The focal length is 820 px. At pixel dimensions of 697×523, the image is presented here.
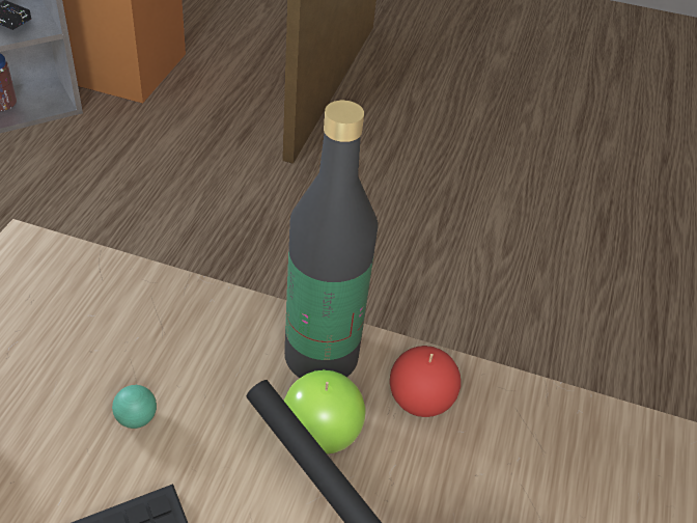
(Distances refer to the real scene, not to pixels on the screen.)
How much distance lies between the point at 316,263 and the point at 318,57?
1.584 metres

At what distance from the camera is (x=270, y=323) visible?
86.6cm

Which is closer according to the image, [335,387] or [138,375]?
[335,387]

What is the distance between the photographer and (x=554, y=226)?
7.035 feet

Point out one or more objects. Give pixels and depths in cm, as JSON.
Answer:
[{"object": "bottle", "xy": [331, 254], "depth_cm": 68.6}, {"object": "ball", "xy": [134, 406], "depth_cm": 74.0}]

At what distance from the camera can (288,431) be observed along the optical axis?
0.643 meters

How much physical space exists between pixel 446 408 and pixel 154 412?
0.889 ft

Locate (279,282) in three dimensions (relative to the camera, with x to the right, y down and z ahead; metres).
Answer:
(-0.162, 0.050, 1.930)

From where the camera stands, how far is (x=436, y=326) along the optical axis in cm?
187.7

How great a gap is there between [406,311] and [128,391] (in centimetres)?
120.0

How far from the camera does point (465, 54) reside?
269.1cm

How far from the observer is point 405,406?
0.775 m

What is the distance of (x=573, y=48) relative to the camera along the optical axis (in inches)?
109.15

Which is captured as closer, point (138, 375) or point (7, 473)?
point (7, 473)

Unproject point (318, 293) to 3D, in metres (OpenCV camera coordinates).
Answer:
(-0.026, 0.028, 0.721)

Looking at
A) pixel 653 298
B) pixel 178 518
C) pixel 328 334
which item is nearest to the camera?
pixel 178 518

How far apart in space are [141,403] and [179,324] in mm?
129

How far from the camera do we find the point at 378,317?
1.882 meters
